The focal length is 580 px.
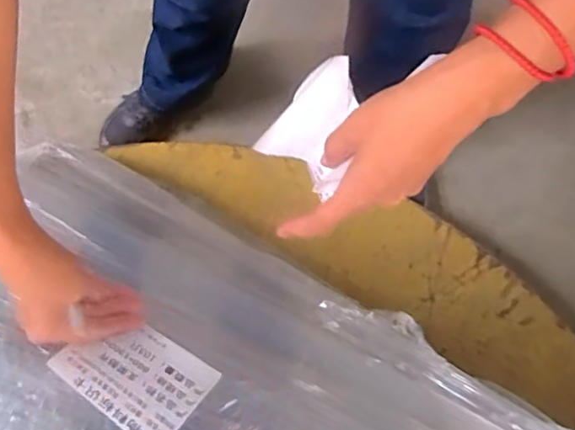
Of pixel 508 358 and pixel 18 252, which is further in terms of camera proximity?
pixel 508 358

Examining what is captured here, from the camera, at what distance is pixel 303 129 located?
0.425 meters

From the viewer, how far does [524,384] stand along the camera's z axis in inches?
39.34

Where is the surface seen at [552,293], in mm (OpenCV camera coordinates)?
(468, 138, 1108)

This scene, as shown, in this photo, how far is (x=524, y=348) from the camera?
102.4 cm

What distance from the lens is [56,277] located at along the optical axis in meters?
0.359

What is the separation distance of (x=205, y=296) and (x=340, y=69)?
61.4 centimetres

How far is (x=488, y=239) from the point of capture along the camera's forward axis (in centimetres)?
112.2

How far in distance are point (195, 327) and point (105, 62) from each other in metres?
0.576

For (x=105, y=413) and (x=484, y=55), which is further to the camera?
(x=105, y=413)

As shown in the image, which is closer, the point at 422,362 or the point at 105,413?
the point at 105,413

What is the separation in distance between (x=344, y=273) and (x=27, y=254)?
70.4cm

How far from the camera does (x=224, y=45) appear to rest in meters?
0.919

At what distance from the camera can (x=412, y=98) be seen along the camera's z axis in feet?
1.086

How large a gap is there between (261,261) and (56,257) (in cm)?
60.9

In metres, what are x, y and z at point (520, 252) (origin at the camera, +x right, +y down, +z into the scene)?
(0.427, 0.066, 1.138)

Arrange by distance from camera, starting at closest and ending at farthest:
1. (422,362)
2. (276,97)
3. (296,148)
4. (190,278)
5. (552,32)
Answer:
(552,32), (296,148), (422,362), (190,278), (276,97)

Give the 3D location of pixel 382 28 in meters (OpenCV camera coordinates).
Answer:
(0.121, -0.246, 0.766)

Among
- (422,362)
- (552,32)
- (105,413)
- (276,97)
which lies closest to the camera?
(552,32)

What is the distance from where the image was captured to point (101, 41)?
112.3 cm

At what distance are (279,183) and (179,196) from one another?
17.7cm

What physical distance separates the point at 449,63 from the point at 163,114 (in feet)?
2.617

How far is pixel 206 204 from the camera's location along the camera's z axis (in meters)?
0.999
